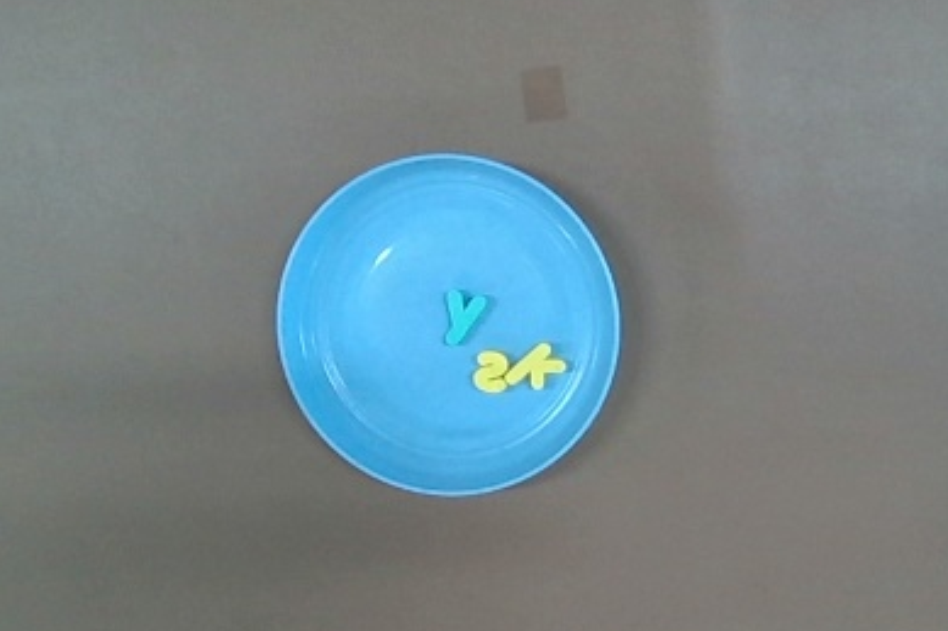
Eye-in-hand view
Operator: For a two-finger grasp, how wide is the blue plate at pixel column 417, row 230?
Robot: roughly 195mm
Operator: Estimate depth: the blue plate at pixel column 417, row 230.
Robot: roughly 554mm
